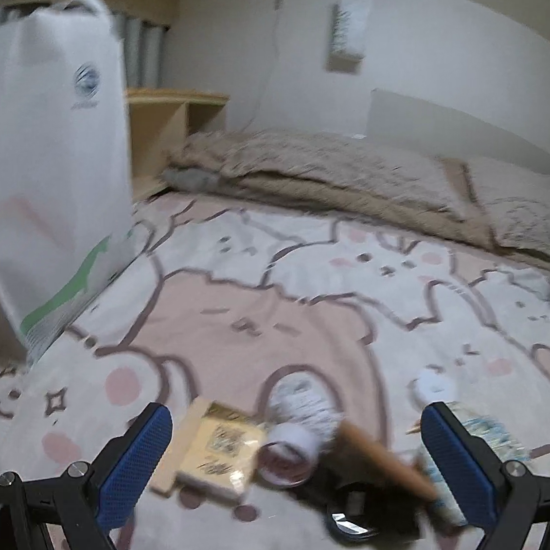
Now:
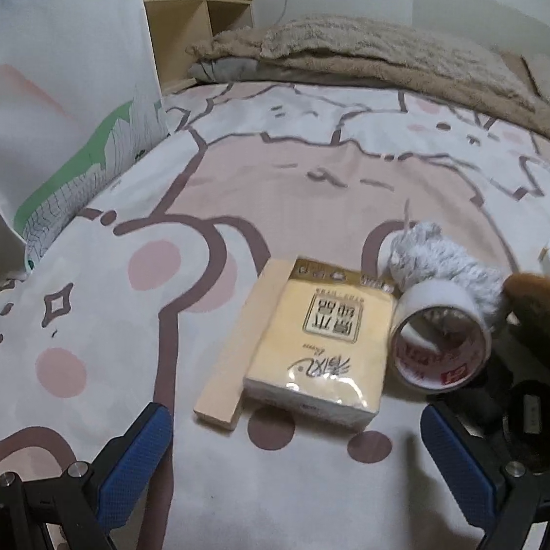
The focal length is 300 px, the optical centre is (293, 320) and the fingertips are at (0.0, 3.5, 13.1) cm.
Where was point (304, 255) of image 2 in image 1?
[216, 400]
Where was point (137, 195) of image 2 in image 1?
[111, 325]
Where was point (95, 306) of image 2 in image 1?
[83, 409]
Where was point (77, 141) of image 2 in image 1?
[69, 271]
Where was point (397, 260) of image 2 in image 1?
[275, 403]
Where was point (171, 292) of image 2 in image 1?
[135, 409]
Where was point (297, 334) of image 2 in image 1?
[204, 450]
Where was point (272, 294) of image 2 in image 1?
[194, 424]
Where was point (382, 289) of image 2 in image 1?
[257, 426]
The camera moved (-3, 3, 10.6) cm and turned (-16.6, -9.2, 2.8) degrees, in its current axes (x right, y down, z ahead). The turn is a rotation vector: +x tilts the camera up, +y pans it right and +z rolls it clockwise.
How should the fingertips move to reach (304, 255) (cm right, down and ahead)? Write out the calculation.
Match in image 1: (216, 400)
Lens distortion: too large to triangulate
Depth ≈ 18.7 cm
Right of the camera = (x − centre x) × depth ÷ focal length = (304 − 293) × 18.7 ÷ 300 = 0.7 cm
Down from the camera = (y − centre y) × depth ÷ focal length = (255 − 320) × 18.7 ÷ 300 = -4.1 cm
Offset = (right, down, depth) − fingertips = (0.7, -4.1, 18.7) − (0.0, 3.5, 13.1) = (0.7, -7.6, 5.6) cm
Between the fingers? no
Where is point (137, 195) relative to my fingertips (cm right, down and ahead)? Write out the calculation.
Match in image 1: (111, 325)
Lens distortion: too large to triangulate
Depth ≈ 22.1 cm
Right of the camera ≈ -13.7 cm
Down from the camera ≈ -11.0 cm
Offset = (right, down, depth) − fingertips = (-13.7, -11.0, 22.1) − (0.0, 3.5, 13.1) = (-13.7, -14.5, 9.0) cm
Between the fingers? no
